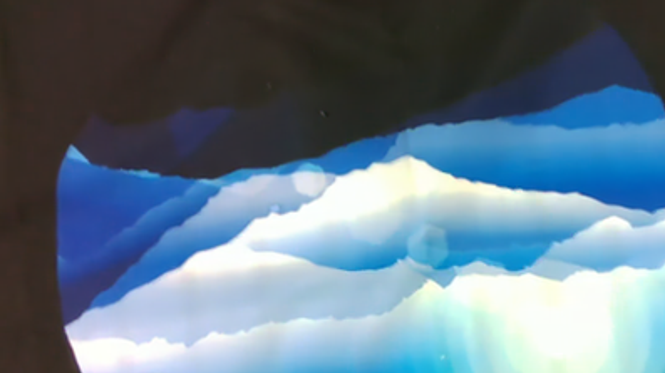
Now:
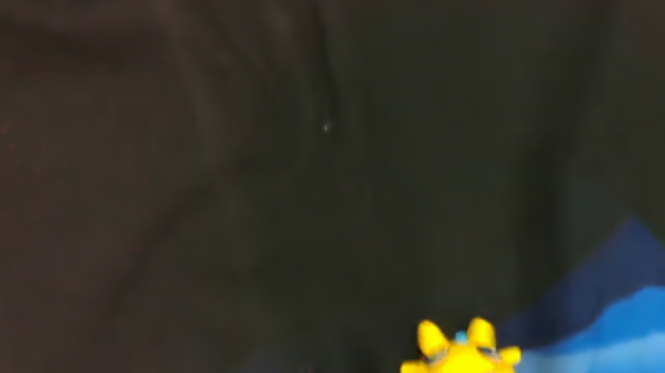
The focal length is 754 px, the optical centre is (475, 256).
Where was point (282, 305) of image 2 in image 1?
[305, 55]
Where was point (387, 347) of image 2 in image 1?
[387, 106]
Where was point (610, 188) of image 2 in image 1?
out of view
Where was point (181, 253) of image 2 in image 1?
[228, 1]
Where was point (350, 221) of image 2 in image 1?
out of view
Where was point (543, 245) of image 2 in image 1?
[530, 35]
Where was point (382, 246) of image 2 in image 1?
[395, 18]
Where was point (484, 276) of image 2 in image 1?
[477, 55]
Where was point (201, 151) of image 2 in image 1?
out of view
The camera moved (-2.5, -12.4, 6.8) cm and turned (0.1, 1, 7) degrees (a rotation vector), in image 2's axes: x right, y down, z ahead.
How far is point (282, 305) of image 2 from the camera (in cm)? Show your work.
In image 1: (305, 55)
Lens distortion: small
With the camera's turn undone = (305, 55) rotated by (-0.1, -1, -7) degrees = (268, 79)
Shift in y = 79 - 305 = -226 px
Pixels from centre = 79 - 256 = -177 px
Depth = (focal length * move down - pixels from centre * move ahead) / shift = (754 * (-12.4) - (-177) * 6.8) / (-226) = (-9349.6 - (-1203.6)) / (-226) = -8146 / (-226) = 36.0 cm
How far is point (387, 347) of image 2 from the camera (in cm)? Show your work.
In image 1: (387, 106)
Lens distortion: small
With the camera's turn undone = (387, 106) rotated by (-0.1, -1, -7) degrees = (356, 120)
Shift in y = 120 - 347 = -227 px
Pixels from centre = 120 - 256 = -136 px
Depth = (focal length * move down - pixels from centre * move ahead) / shift = (754 * (-12.4) - (-136) * 6.8) / (-227) = (-9349.6 - (-924.8)) / (-227) = -8424.8 / (-227) = 37.1 cm
